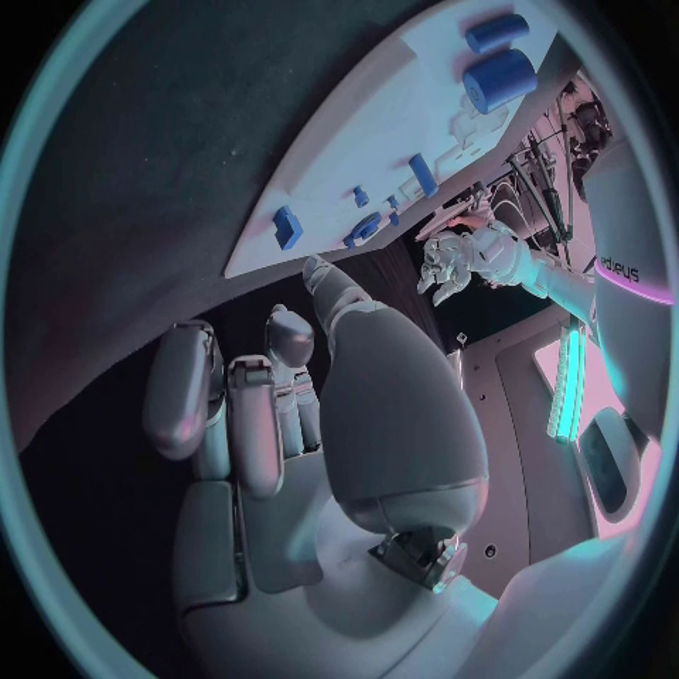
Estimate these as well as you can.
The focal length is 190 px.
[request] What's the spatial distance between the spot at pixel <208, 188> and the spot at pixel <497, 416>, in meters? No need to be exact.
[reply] ~2.27 m.
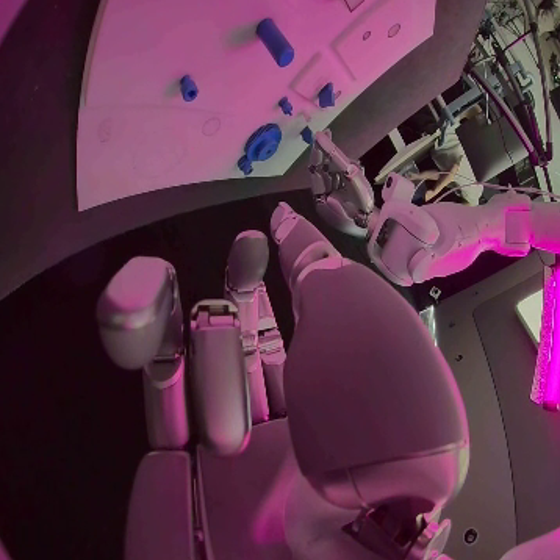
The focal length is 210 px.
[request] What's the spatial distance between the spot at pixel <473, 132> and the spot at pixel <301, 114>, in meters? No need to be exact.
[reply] ~1.50 m.
